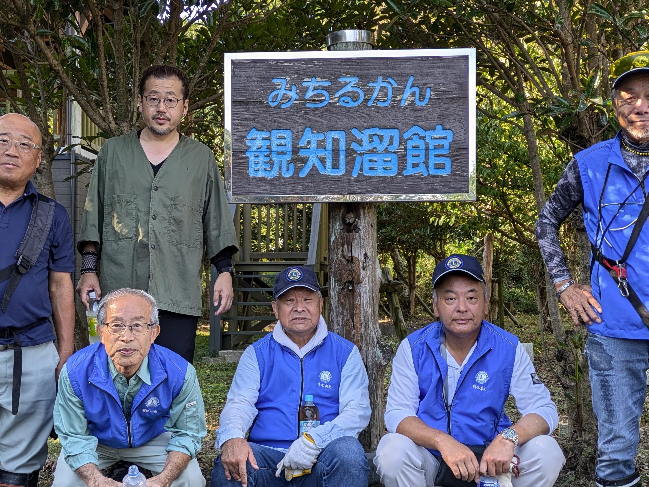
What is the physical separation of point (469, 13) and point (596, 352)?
221 cm

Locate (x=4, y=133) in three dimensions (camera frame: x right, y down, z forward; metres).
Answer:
(-1.33, -0.46, 3.58)

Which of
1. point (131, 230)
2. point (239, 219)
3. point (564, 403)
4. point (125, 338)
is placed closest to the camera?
point (125, 338)

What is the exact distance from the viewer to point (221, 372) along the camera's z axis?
861 centimetres

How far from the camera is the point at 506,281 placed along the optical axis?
53.4 feet

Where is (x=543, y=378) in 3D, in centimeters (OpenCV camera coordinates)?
(209, 130, 832)

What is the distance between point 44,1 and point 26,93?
928mm

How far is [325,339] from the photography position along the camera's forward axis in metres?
3.88

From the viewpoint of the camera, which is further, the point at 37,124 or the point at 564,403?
the point at 564,403

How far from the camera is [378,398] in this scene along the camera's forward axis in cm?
444

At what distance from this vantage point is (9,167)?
360 centimetres

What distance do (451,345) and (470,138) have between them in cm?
99

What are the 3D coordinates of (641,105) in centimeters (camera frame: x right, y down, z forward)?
(128, -56, 353)

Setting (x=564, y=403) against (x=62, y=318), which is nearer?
(x=62, y=318)

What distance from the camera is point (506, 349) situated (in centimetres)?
379

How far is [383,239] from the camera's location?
41.4 ft

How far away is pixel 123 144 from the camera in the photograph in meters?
4.16

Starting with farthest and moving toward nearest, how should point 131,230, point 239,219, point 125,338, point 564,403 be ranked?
point 239,219 → point 564,403 → point 131,230 → point 125,338

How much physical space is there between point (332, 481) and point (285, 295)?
828 mm

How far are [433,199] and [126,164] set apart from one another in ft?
4.85

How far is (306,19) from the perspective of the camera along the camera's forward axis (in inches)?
213

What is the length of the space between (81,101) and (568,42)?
275cm

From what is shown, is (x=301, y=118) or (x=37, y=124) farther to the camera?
(x=37, y=124)
